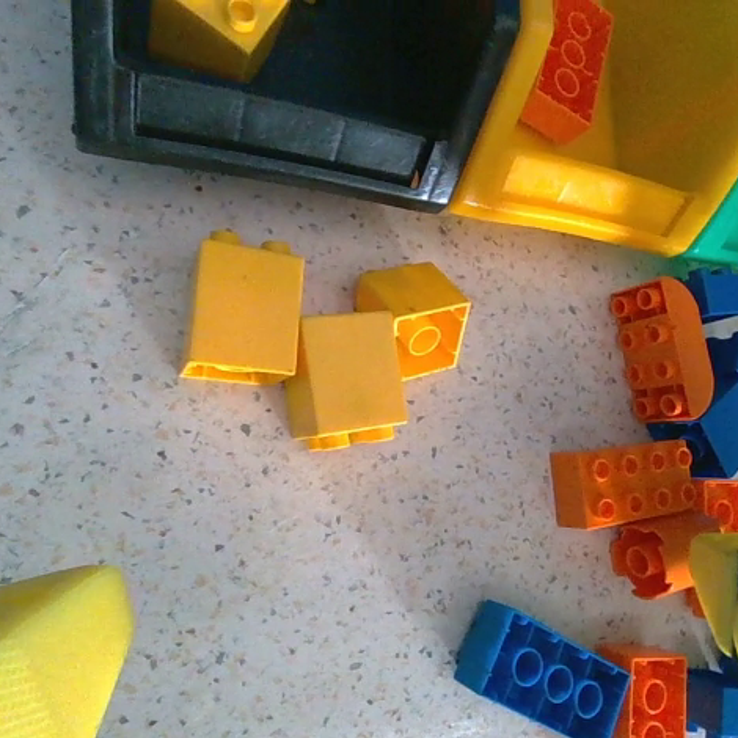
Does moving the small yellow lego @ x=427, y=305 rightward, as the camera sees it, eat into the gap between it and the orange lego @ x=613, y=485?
yes
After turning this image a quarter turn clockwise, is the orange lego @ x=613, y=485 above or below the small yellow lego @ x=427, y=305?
below
